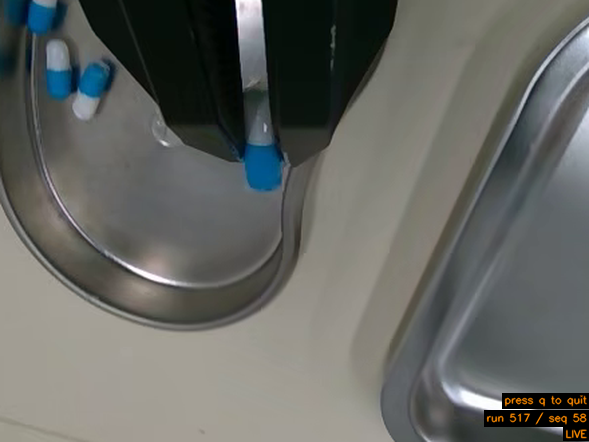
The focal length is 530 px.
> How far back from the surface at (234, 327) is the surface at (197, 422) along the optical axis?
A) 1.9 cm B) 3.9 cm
B)
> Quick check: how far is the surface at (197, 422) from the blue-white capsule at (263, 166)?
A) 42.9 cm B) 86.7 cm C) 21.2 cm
C)
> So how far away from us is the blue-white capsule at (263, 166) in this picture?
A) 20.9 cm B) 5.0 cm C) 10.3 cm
C)
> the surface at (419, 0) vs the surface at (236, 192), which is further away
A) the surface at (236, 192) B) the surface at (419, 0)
A)
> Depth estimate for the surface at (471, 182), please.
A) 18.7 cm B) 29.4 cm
A)
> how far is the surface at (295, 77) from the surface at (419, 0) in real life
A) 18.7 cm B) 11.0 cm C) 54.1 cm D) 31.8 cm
B)
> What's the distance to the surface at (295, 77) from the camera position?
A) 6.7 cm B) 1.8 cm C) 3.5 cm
A)
